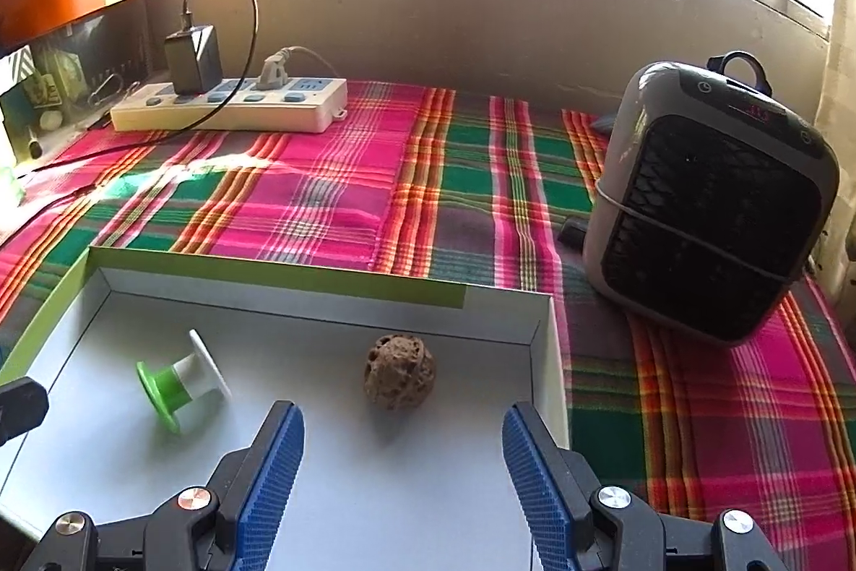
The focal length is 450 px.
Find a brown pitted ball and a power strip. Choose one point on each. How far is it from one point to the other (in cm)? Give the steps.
Brown pitted ball: at (399, 371), depth: about 16.6 cm
Power strip: at (236, 107), depth: about 34.9 cm
Offset across the image: about 24.4 cm
Depth offset = 34.9 - 16.6 = 18.3 cm
Total distance = sqrt(offset across the image^2 + depth offset^2) = sqrt(24.4^2 + 18.3^2) = 30.5 cm
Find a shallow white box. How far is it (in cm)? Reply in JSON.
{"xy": [287, 281], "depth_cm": 19.6}
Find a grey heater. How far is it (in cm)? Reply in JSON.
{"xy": [714, 205], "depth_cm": 15.6}
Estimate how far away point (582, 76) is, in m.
0.435
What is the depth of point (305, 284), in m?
0.195
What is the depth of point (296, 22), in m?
0.466
